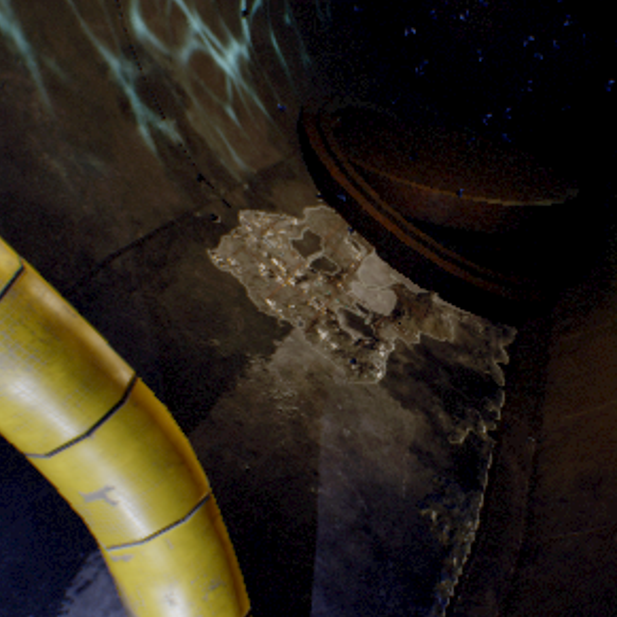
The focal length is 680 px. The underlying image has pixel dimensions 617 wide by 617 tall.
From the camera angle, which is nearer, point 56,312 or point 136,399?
point 56,312

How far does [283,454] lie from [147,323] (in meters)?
0.99

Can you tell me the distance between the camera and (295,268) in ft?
15.8

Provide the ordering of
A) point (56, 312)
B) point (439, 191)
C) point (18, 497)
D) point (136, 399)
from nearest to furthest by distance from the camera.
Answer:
point (56, 312) < point (136, 399) < point (18, 497) < point (439, 191)

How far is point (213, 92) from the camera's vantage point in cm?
531

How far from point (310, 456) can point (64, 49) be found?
104 inches

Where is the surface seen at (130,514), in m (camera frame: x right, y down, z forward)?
(-0.57, 0.69, 2.36)

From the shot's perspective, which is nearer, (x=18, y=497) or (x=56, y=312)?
(x=56, y=312)

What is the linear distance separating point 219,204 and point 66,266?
1.34 meters

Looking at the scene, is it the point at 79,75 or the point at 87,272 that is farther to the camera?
the point at 79,75

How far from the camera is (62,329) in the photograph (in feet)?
7.26

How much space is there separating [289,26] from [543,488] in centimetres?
501

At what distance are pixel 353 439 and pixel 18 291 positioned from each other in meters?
2.18

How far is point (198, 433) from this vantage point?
11.6ft

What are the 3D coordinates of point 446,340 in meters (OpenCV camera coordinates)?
(1.10, 0.25, 5.20)

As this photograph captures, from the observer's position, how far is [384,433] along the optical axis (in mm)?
4008

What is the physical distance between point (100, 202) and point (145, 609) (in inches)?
89.7

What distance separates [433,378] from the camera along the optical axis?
15.5 ft

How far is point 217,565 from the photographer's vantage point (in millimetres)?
2503

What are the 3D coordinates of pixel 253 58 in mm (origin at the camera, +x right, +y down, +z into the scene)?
(-422, -2130, 6013)

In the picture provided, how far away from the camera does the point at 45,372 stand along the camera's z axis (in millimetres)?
2162

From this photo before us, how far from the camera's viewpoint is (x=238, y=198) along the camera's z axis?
195 inches

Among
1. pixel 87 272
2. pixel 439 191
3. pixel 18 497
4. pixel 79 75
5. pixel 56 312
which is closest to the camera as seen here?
pixel 56 312
